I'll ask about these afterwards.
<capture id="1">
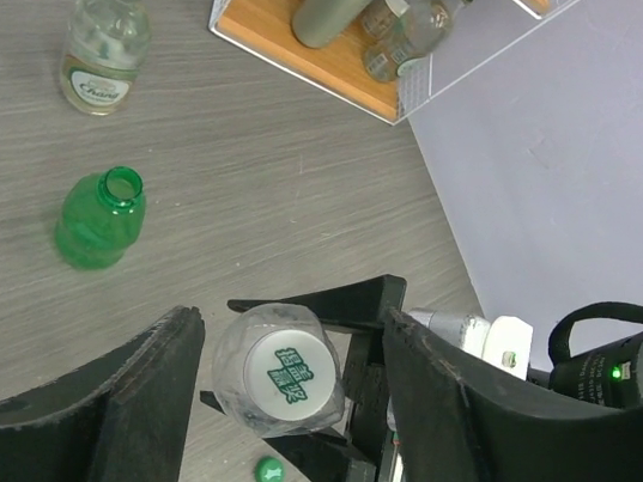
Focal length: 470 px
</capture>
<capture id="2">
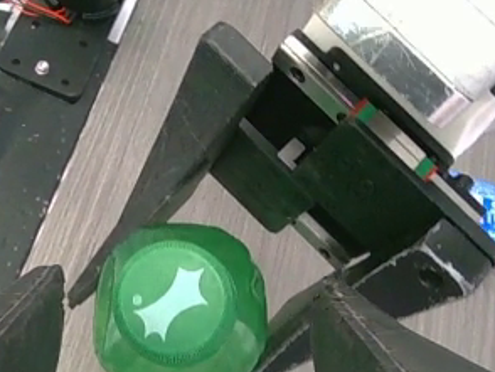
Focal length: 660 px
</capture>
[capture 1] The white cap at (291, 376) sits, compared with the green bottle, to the right in the photo.
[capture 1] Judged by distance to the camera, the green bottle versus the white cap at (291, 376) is farther.
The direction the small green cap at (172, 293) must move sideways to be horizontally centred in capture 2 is right.
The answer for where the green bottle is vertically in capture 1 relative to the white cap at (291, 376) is up.
